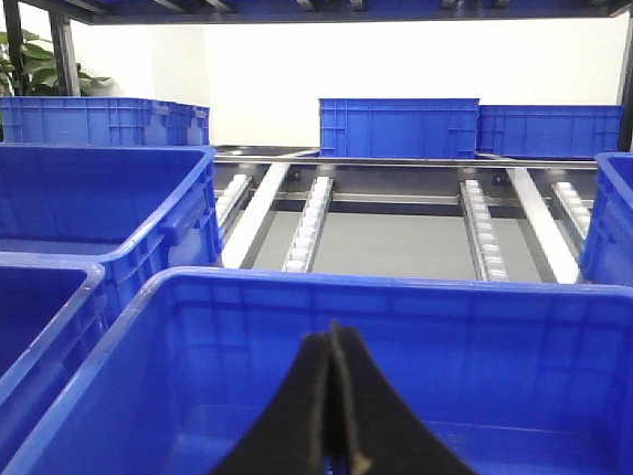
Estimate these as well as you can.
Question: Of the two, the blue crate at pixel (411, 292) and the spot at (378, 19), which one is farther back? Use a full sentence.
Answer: Out of the blue crate at pixel (411, 292) and the spot at (378, 19), the one further from the camera is the spot at (378, 19).

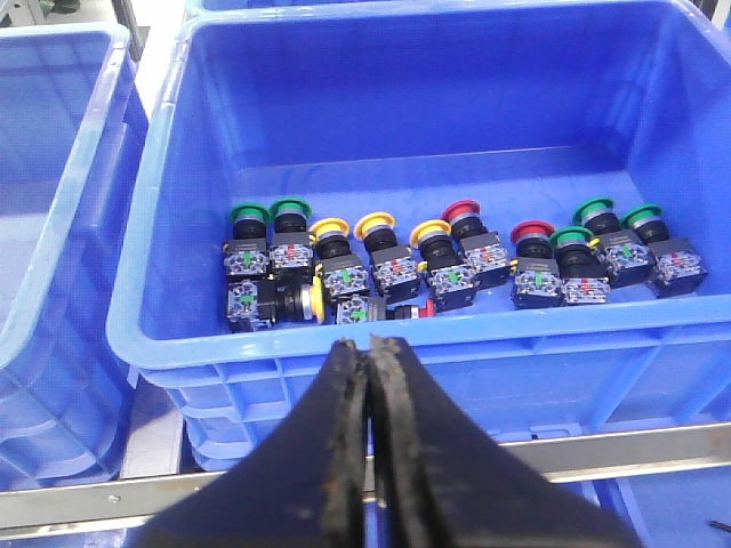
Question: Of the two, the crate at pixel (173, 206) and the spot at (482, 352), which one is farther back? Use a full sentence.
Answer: Out of the crate at pixel (173, 206) and the spot at (482, 352), the one further from the camera is the crate at pixel (173, 206).

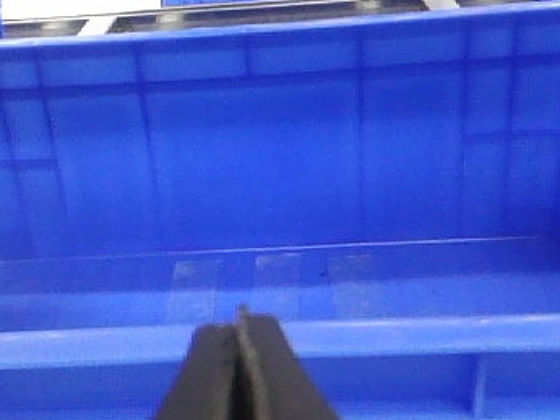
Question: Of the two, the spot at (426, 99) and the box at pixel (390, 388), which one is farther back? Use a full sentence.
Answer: Out of the spot at (426, 99) and the box at pixel (390, 388), the one further from the camera is the spot at (426, 99).

